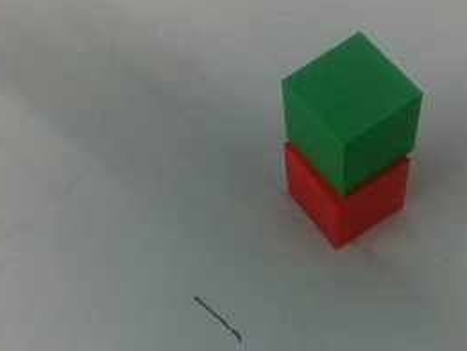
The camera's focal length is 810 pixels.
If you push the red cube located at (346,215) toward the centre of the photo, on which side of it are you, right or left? right
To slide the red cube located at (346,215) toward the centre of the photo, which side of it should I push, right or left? right
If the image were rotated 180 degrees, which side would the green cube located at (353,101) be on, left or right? left
